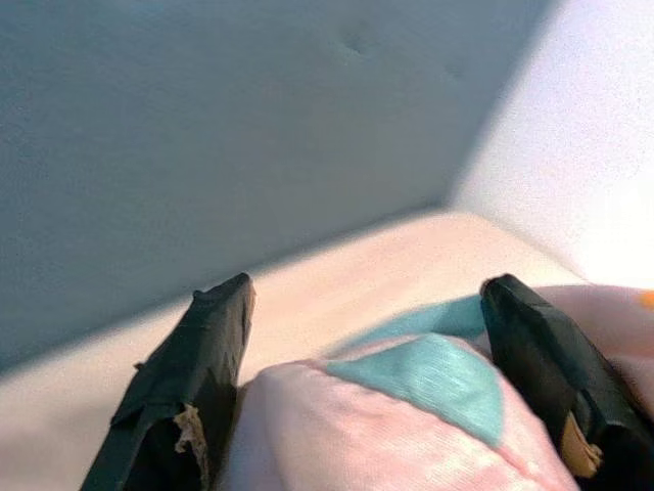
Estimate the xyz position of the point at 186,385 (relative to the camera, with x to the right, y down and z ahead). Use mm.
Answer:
(-23, 22, 67)

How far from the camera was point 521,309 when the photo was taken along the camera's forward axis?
0.086m

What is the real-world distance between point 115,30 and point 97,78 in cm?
2.9

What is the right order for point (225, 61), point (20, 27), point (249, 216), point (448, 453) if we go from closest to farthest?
1. point (448, 453)
2. point (20, 27)
3. point (225, 61)
4. point (249, 216)

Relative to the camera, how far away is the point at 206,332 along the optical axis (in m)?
0.078

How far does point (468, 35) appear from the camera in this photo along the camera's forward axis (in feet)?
1.561

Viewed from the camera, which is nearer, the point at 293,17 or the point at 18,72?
the point at 18,72

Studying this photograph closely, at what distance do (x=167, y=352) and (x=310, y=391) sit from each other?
26 mm

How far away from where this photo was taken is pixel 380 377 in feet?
0.221

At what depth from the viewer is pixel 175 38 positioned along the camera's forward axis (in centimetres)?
25.9

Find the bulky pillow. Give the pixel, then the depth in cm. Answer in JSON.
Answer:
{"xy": [410, 410], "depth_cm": 6.3}

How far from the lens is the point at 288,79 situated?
336 mm

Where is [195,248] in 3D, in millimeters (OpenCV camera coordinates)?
(-118, 4, 373)

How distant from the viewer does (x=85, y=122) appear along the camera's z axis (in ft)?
0.832

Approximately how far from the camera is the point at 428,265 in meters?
0.595

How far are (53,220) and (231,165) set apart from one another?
0.432ft

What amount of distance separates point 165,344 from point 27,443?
0.978ft

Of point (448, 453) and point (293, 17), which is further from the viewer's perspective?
point (293, 17)
